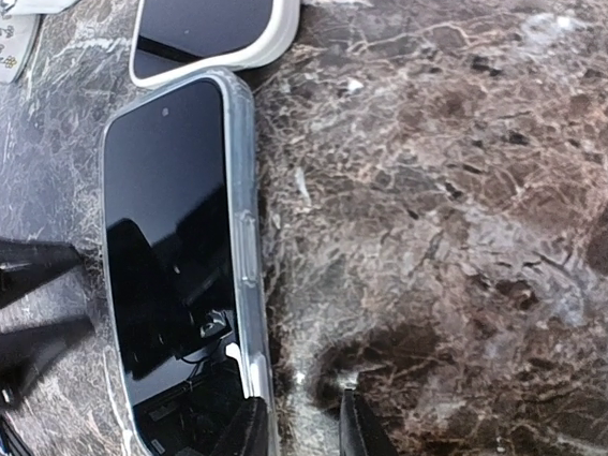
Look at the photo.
<question>Depth reading at the point at [346, 370] in metres?</question>
<answer>It's roughly 0.10m from the lens.</answer>
<question>depth check: the point at [573, 172] vs the point at [217, 233], which is farther</question>
<answer>The point at [217, 233] is the farther one.</answer>
<question>I wonder if the point at [514, 46] is further away from the camera than the point at [192, 327].</question>
<answer>no</answer>
<question>How far does the point at [301, 54] lie from the point of view of this shot in metres?</question>
<answer>Maybe 0.10m.</answer>
<question>Estimate how far from the lens the point at [414, 61] is. Give it in metres.</question>
<answer>Maybe 0.09m.</answer>
<question>How far does the point at [301, 54] sit from the point at [192, 327] in metres?</question>
<answer>0.09m</answer>
